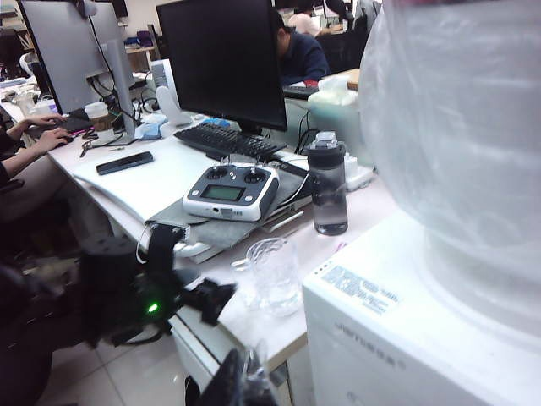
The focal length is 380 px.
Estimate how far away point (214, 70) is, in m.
1.107
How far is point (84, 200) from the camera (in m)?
1.900
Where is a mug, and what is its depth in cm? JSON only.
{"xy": [272, 274], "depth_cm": 67.9}
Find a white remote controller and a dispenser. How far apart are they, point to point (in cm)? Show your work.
White remote controller: at (230, 193), depth ~ 75.6 cm
Dispenser: at (380, 339), depth ~ 28.7 cm
Gap across the image ~ 20.5 cm
Depth gap = 75.6 - 28.7 = 46.9 cm
Total distance = sqrt(gap across the image**2 + depth gap**2) = sqrt(20.5**2 + 46.9**2) = 51.2 cm
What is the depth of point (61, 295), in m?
0.410
